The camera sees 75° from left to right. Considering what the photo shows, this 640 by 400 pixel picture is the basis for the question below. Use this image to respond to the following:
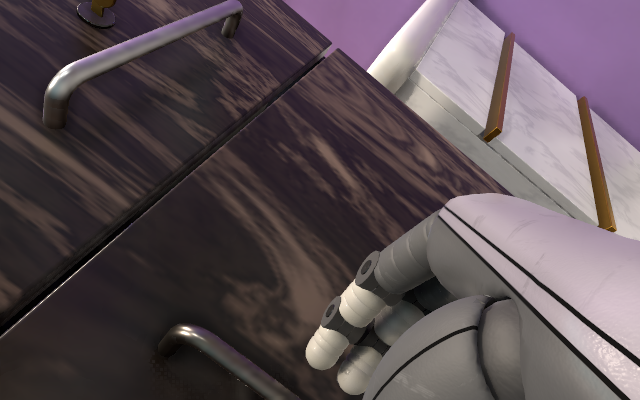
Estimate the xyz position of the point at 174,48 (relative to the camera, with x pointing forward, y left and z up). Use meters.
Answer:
(0.285, 0.100, 0.104)

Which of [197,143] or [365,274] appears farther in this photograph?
[197,143]

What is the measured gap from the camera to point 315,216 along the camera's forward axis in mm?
266

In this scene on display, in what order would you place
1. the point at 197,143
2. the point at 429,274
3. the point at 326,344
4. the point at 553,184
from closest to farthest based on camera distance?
the point at 429,274
the point at 326,344
the point at 197,143
the point at 553,184

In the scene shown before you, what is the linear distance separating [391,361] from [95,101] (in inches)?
8.60

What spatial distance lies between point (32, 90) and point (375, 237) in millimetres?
215

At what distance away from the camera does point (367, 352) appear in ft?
0.558

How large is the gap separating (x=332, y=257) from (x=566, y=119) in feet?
2.721

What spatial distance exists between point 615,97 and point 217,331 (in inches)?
47.11

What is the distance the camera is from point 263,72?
0.323 m

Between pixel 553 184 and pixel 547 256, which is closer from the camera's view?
pixel 547 256

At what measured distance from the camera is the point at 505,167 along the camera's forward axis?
0.650m

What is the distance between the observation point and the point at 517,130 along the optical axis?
2.268 ft

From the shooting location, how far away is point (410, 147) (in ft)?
1.227

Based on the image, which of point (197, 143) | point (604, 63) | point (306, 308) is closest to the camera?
point (306, 308)

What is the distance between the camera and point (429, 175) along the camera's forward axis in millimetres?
364

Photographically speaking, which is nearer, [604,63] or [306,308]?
[306,308]

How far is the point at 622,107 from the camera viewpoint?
41.07 inches

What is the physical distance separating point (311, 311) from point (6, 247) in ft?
0.464

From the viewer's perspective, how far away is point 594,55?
1.003 metres

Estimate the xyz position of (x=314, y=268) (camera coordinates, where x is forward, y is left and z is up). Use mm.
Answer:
(243, 3, -40)

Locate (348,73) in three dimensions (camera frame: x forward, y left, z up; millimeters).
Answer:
(390, -27, 119)

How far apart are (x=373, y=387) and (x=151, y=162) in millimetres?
183
